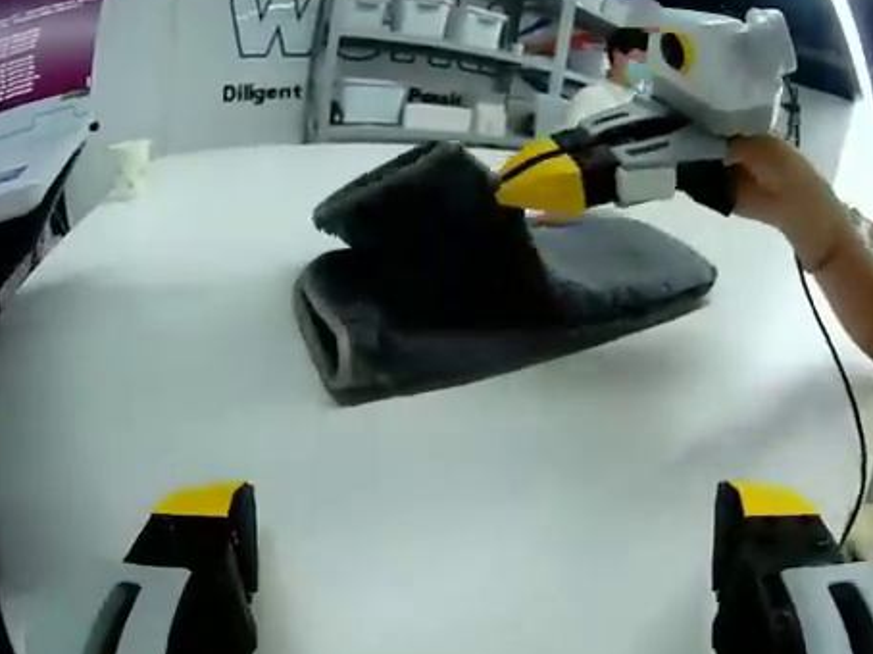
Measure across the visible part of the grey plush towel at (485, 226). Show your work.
Physical size ≈ 12.4 cm
Endpoints: (464, 150), (525, 364)
Size in pixels = sqrt((525 - 464)^2 + (364 - 150)^2) = 223 px
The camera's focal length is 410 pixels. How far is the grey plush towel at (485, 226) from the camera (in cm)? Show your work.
Distance from the camera = focal length * physical size / size in pixels = 410 * 12.4 / 223 = 22.8 cm
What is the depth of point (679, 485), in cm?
15.8
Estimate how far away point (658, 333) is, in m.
0.286
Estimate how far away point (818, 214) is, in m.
0.191
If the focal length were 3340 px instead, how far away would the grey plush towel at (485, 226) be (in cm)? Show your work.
Distance from the camera = focal length * physical size / size in pixels = 3340 * 12.4 / 223 = 185.7 cm
